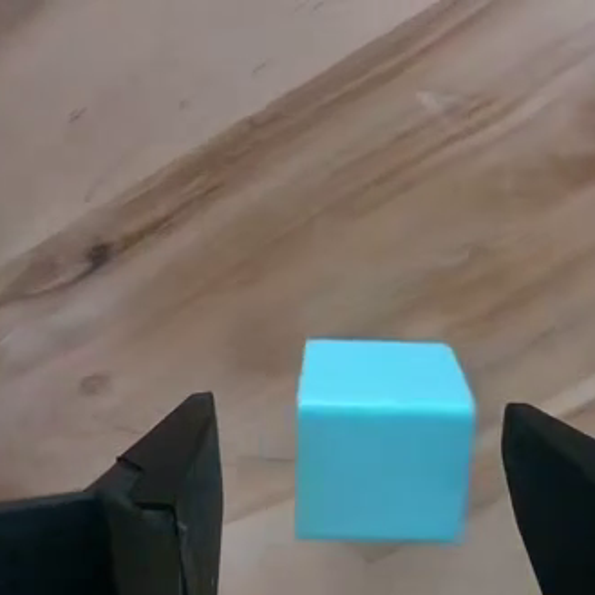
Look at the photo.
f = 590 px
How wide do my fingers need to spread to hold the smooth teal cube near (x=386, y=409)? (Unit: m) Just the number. 0.029
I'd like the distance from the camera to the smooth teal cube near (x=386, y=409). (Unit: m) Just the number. 0.097
